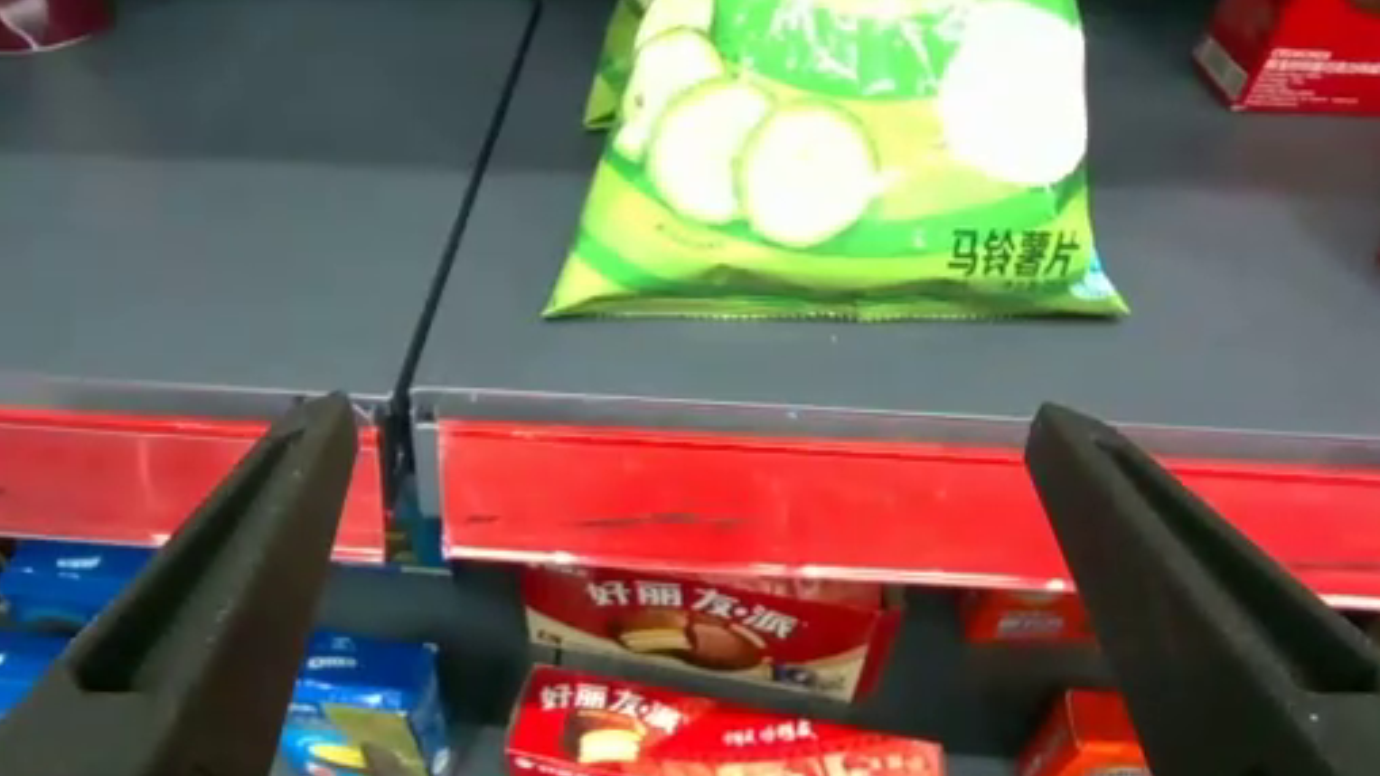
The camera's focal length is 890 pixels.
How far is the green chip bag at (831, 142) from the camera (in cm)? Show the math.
Physical size ~ 13.3 cm
Edge pixels: (608, 142), (1085, 142)
Apparent size = 1085 - 608 = 477 px
Distance from the camera = focal length * physical size / apparent size = 890 * 13.3 / 477 = 24.8 cm
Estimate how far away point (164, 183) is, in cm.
33.3
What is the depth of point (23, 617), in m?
0.557
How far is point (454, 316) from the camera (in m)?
0.280
